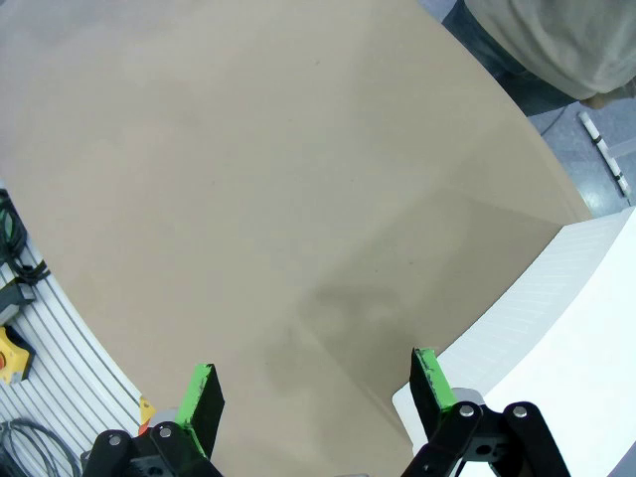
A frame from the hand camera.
Query: The surface at 584,218 closer than the surface at 262,19?
Result: yes
Query: Give the depth of the surface at 307,414 relative to the camera. Report lengths in mm.
Result: Estimated at 382 millimeters.
Query: The surface at 133,305 is less than 200 millimeters from camera, true?
Result: no
Query: Compute the norm of the vector from the surface at 191,350 to the surface at 584,218. Report lengths in mm.
Result: 486 millimeters or so.
Query: How far into the scene is the surface at 172,139, counting from the camera in mm?
Result: 403 millimeters, roughly.
Query: From where this photo was taken, how far away is the surface at 191,350 in mm?
Result: I'd estimate 400 millimeters.
